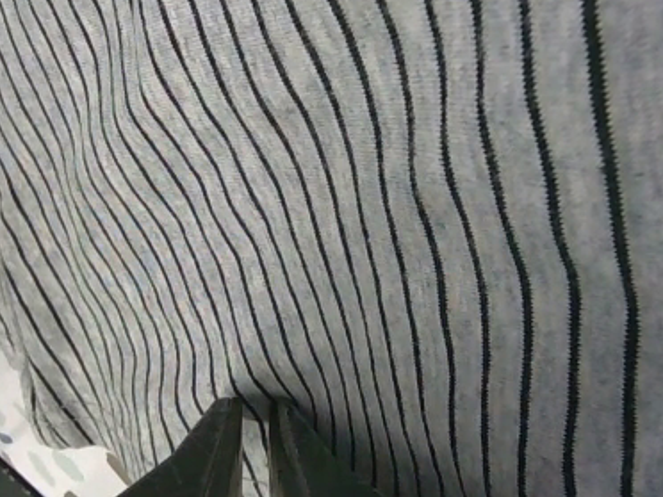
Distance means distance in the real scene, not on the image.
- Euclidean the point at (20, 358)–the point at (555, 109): 7 inches
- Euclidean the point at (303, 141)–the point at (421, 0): 1 inch
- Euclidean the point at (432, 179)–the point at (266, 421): 3 inches
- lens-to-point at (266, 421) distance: 6 inches
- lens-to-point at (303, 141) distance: 4 inches
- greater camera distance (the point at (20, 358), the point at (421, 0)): the point at (20, 358)
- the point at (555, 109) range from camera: 3 inches
